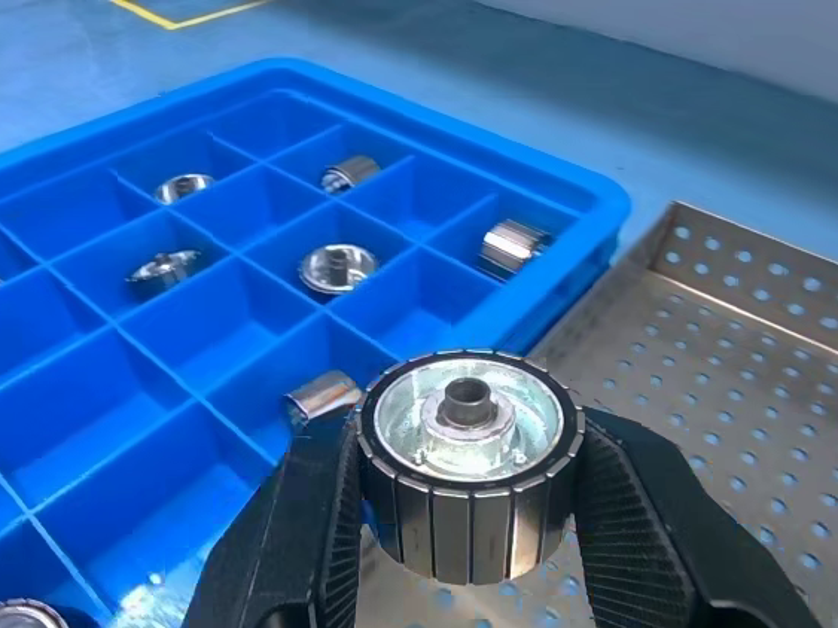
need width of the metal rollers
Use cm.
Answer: 2.9 cm
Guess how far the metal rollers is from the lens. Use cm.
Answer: 8.3 cm
